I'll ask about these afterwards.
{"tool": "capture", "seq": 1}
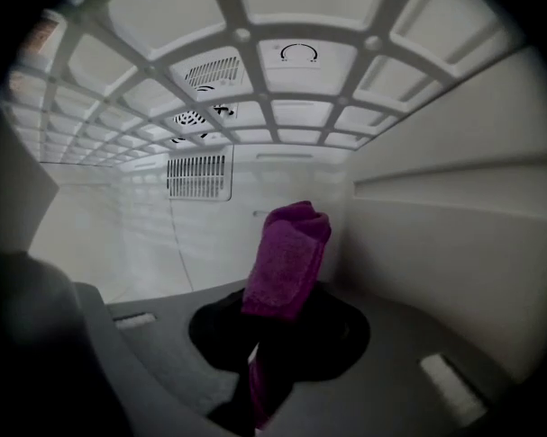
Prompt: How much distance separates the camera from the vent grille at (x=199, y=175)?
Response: About 14.1 cm

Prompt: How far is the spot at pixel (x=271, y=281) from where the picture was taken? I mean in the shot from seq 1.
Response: About 7.8 cm

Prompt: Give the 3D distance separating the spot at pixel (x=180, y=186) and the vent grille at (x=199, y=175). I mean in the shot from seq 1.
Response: About 3.1 cm

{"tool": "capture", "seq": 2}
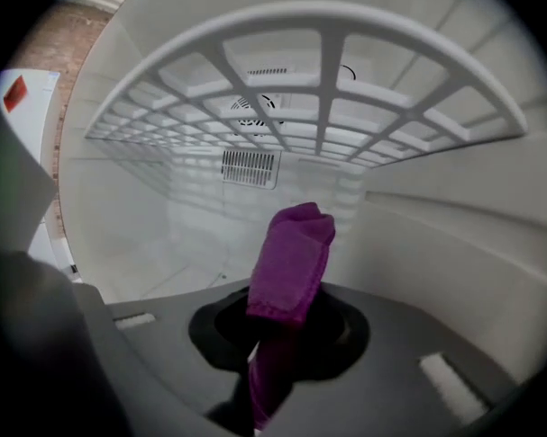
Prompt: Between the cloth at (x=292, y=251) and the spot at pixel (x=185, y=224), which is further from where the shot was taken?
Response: The spot at pixel (x=185, y=224)

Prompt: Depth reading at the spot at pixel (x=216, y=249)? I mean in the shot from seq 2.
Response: About 24.1 cm

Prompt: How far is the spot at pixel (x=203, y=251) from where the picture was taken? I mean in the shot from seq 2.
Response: About 25.1 cm

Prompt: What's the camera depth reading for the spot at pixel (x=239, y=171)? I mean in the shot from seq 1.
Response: About 13.3 cm

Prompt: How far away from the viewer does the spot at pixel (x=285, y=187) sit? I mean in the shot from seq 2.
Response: About 18.4 cm

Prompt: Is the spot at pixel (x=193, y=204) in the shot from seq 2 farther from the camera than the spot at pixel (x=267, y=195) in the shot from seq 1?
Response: Yes

